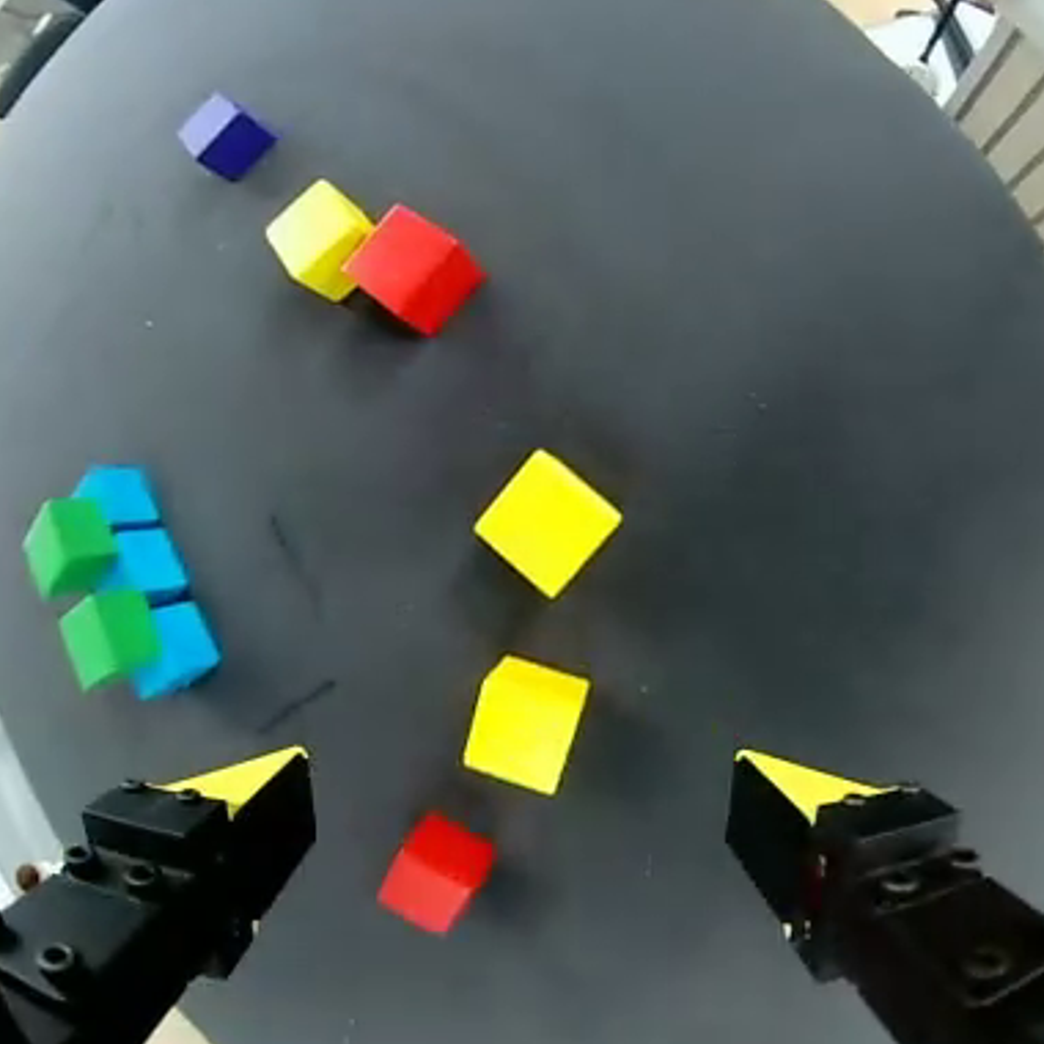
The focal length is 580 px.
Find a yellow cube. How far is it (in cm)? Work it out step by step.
Position in the image: (526, 723)
Endpoints: (476, 707), (573, 740)
Apparent size = √((573 - 476)² + (740 - 707)²) = 102 px
Real size ≈ 3.0 cm
Depth = focal length × real size / apparent size = 580 × 3.0 / 102 = 17.1 cm
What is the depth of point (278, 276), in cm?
20.8
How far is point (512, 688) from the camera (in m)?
0.170
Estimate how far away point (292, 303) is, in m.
0.208
